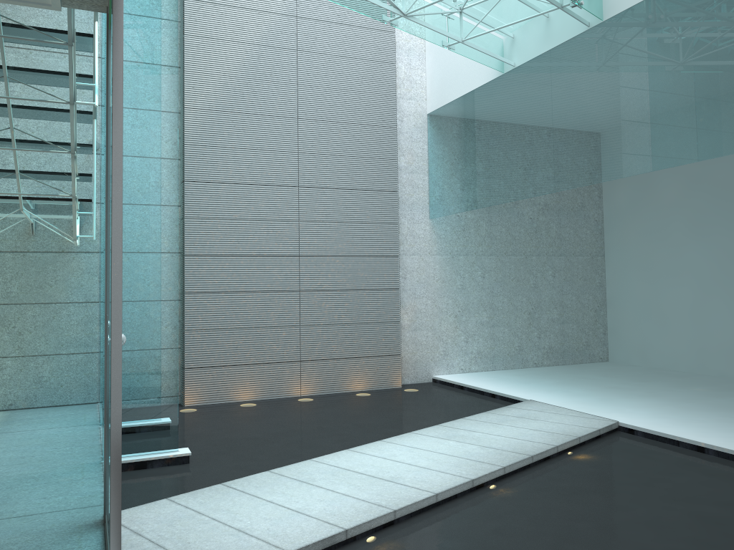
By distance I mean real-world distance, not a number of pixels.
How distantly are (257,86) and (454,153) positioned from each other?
1907 millimetres

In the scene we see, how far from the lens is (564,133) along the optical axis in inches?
181

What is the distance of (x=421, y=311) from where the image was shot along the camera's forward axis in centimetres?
633

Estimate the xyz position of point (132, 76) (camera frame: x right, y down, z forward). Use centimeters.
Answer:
(-130, -98, 354)

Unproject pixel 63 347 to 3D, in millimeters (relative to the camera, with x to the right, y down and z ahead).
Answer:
(-2397, 748, 5016)

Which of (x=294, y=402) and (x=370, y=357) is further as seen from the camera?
(x=370, y=357)

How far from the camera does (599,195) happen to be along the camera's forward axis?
24.1 ft

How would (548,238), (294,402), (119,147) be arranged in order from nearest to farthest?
(119,147), (294,402), (548,238)

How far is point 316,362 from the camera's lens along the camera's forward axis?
5660 millimetres

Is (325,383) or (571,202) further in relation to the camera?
(571,202)

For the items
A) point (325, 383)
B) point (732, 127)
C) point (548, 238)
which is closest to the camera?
point (732, 127)

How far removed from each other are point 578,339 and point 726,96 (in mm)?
4121

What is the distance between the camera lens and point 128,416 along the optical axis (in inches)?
135

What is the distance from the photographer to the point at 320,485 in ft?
9.46

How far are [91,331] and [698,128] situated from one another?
456cm

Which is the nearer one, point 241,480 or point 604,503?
point 604,503

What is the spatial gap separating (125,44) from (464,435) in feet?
9.76

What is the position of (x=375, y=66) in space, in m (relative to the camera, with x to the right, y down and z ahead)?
(0.09, -1.78, 6.07)

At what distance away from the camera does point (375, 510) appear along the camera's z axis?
8.35 feet

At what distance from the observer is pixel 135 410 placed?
3.45 m

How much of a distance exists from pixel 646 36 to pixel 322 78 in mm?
2874

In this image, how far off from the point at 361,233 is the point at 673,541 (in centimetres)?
397

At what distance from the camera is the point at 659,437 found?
12.5 feet
